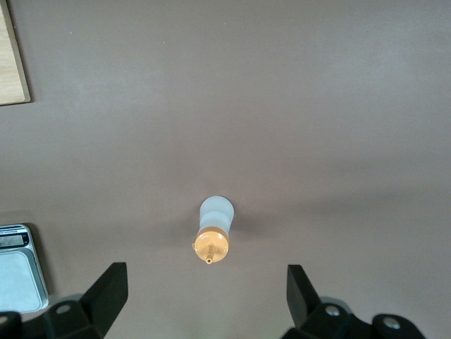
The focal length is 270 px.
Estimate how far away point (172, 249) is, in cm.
59.7
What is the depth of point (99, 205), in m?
0.578
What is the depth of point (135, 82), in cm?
52.3
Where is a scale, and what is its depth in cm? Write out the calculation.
Pixel: (24, 294)
Edge pixels: (24, 225), (24, 312)
Span in pixels = 312 - 225 = 87 px
True span ~ 19.5 cm
Distance from the camera = focal length * true span / span in pixels = 270 * 19.5 / 87 = 60.5 cm
